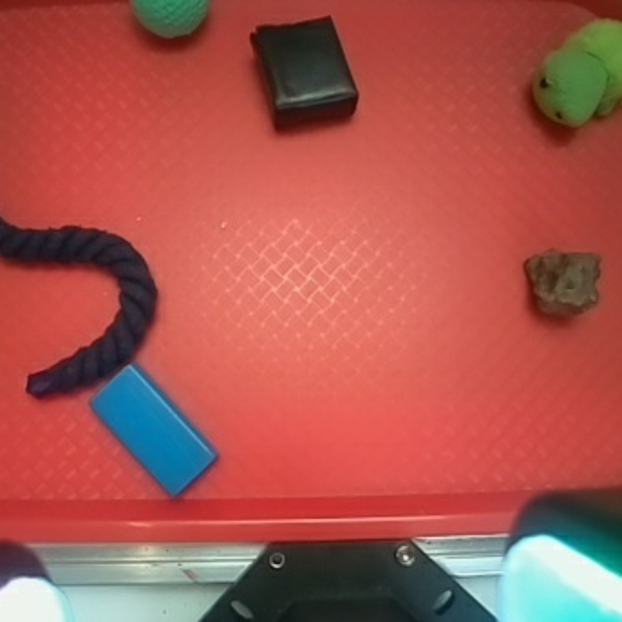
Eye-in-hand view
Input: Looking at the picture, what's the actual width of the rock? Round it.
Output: 0.03 m
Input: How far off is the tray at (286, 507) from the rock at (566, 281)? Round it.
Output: 0.17 m
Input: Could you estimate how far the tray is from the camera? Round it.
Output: 0.29 m
